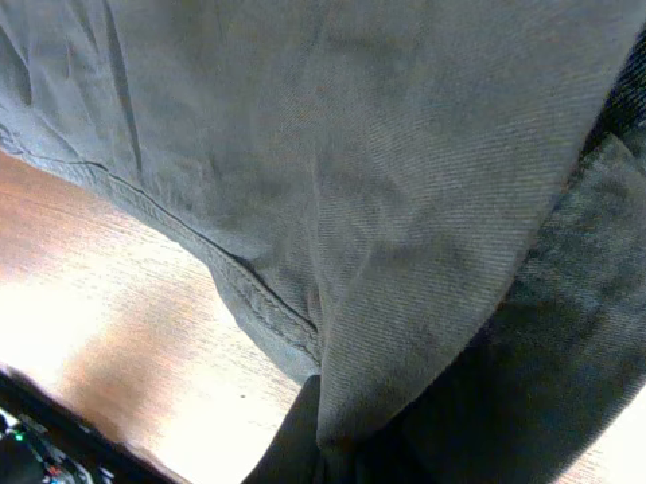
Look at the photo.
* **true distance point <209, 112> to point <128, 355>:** 9.0 inches
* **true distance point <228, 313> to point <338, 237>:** 4.7 inches
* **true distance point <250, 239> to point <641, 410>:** 6.6 inches
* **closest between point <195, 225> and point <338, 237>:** point <338, 237>
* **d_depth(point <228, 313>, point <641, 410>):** 4.1 inches
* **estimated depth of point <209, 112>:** 7.6 inches
